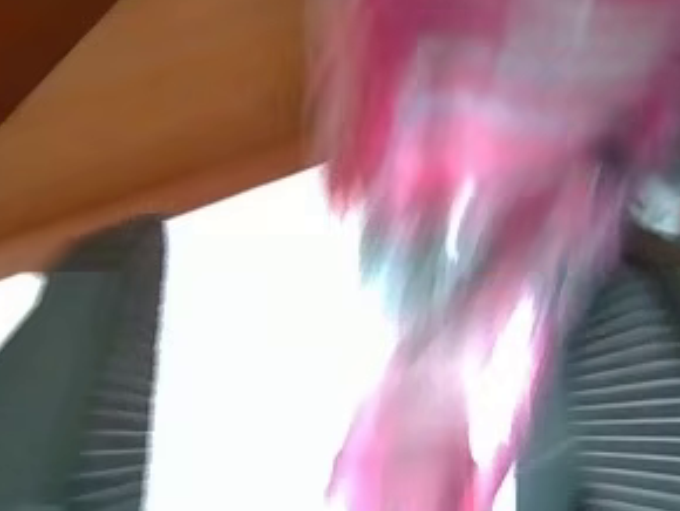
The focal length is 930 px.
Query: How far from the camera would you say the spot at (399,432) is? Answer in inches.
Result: 3.6 inches
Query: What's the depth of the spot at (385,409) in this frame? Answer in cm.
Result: 9.0 centimetres
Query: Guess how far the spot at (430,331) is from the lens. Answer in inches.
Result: 3.3 inches
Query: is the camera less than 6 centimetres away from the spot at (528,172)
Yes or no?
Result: no
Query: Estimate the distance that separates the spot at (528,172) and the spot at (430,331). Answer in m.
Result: 0.018 metres
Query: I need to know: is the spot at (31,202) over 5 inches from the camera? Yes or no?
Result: yes
